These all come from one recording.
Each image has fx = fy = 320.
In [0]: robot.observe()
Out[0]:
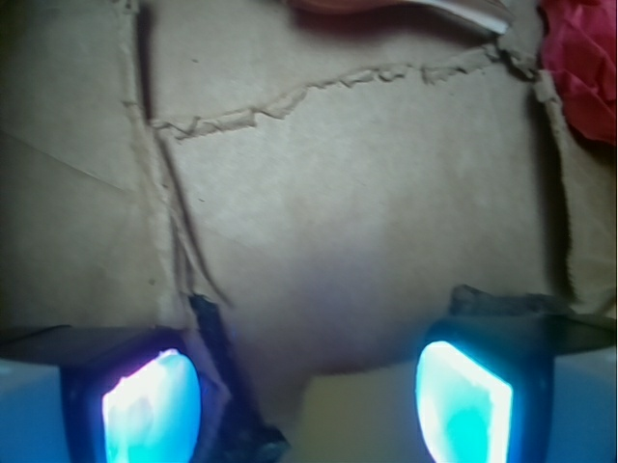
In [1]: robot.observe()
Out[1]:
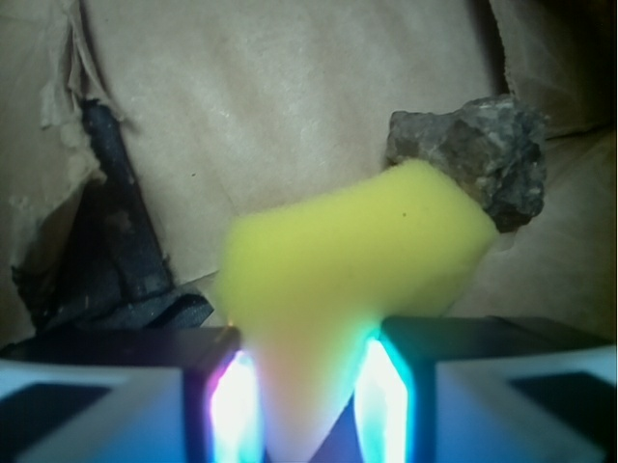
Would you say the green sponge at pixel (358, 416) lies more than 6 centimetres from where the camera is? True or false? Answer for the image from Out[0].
true

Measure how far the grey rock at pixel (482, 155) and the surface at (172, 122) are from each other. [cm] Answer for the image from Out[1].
About 7.0 centimetres.

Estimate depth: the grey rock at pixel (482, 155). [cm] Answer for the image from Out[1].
6.0 centimetres.

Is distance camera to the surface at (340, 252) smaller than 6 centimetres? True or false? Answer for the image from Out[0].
false

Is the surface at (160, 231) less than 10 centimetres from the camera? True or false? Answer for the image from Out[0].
true

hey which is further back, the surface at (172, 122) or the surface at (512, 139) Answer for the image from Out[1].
Farther: the surface at (172, 122)

